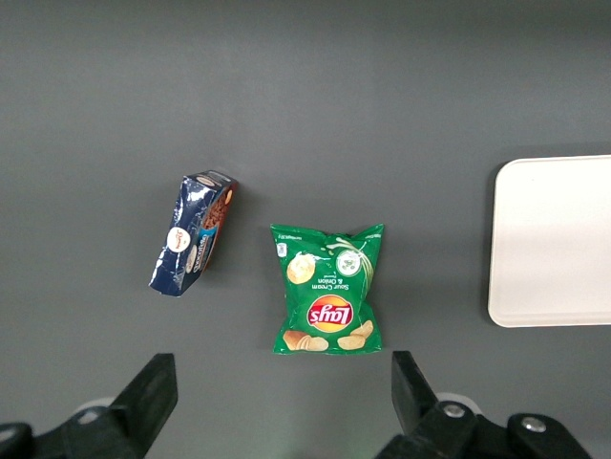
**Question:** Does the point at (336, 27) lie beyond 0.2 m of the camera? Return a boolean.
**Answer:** true

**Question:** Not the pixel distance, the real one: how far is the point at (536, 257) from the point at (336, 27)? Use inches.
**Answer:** 17.8 in

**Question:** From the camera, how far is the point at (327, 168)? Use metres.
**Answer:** 0.546 m

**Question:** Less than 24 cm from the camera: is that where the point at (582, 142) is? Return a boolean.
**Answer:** false

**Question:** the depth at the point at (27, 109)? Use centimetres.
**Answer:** 53.1 cm

